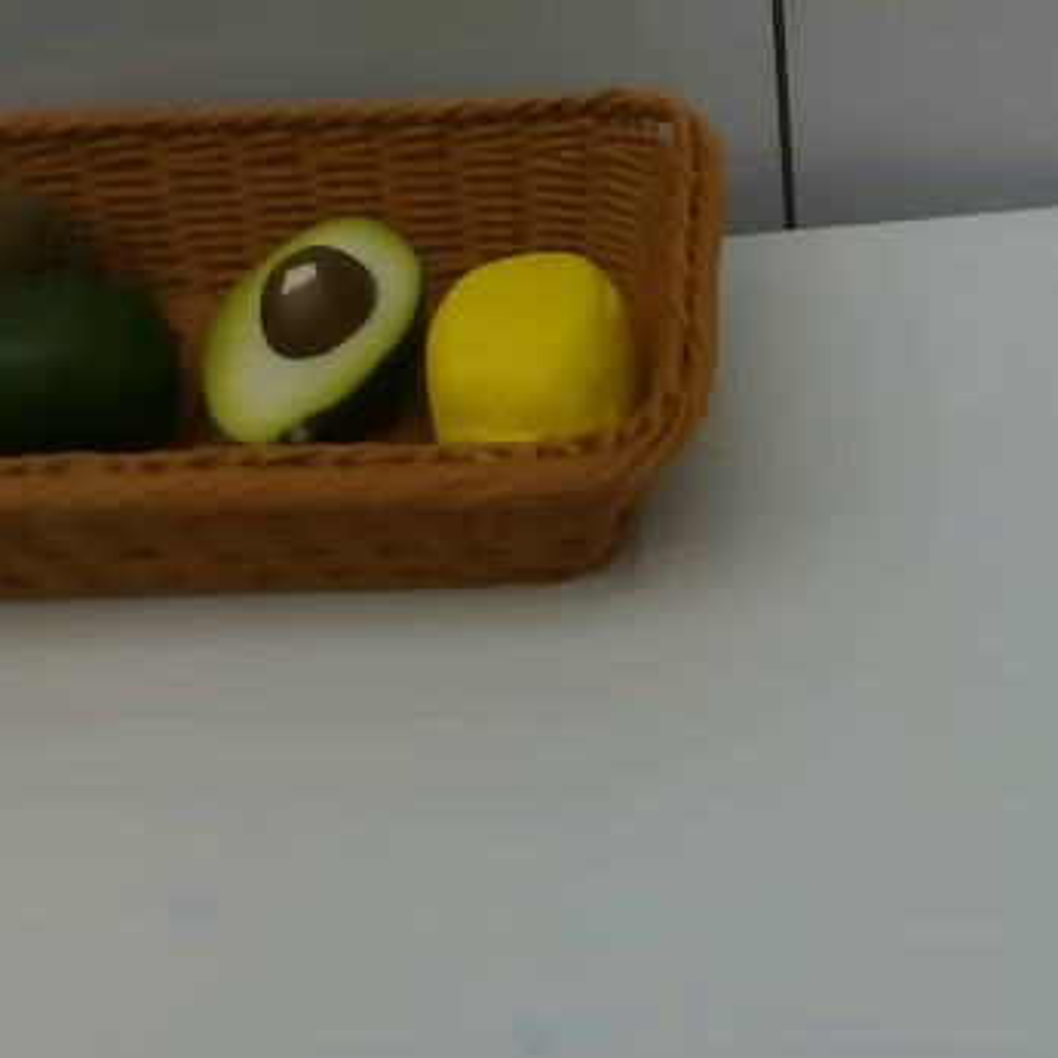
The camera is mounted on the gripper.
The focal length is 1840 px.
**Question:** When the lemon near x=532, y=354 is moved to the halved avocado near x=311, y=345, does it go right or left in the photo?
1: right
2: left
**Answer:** 2

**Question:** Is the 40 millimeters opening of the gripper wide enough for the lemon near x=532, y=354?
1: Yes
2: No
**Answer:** 2

